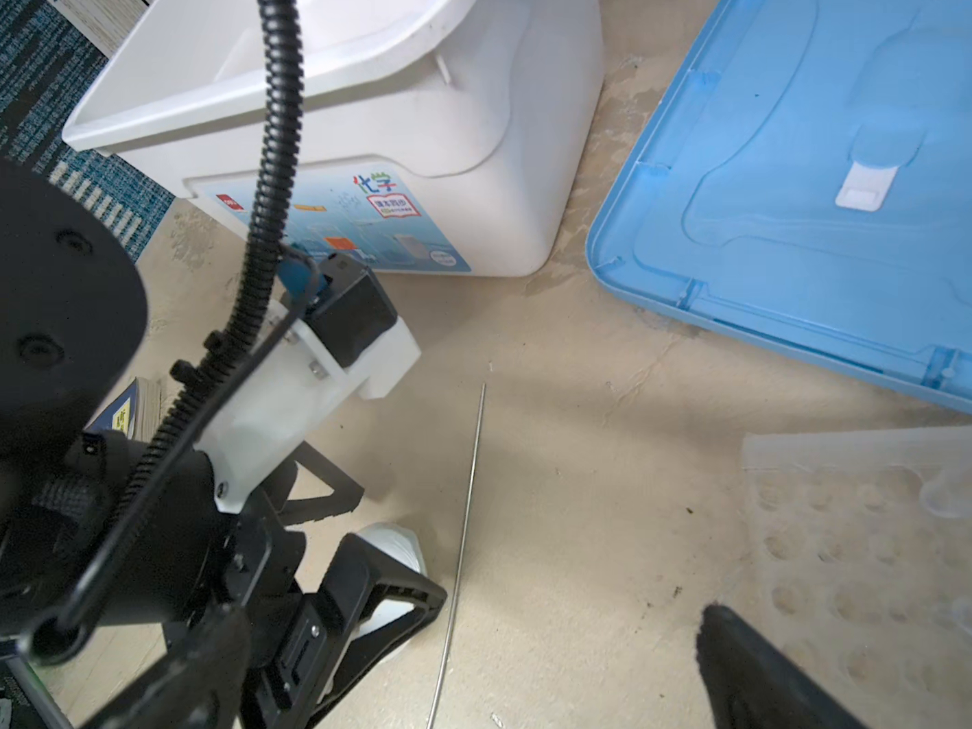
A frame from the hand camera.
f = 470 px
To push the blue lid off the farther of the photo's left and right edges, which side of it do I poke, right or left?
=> right
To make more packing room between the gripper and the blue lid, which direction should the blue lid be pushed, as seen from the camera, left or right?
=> right
